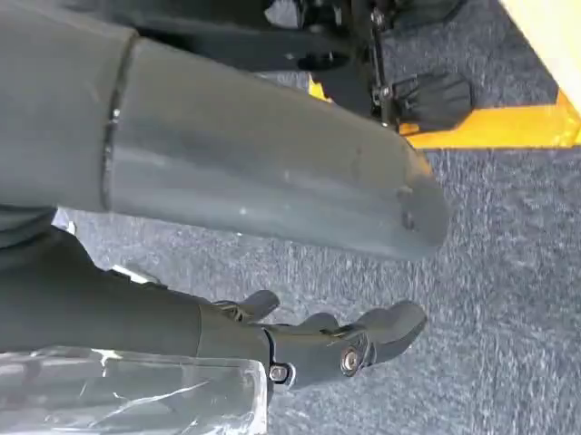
Operator: Camera-to-spot at pixel (521, 170) range?
Robot: 625mm
Operator: How far does the spot at pixel (225, 274) lie from the point of view of this shot?
Robot: 1139mm
Operator: Assess if the spot at pixel (382, 378) is at a larger distance from the camera than the spot at pixel (517, 291). True or false?
Robot: True
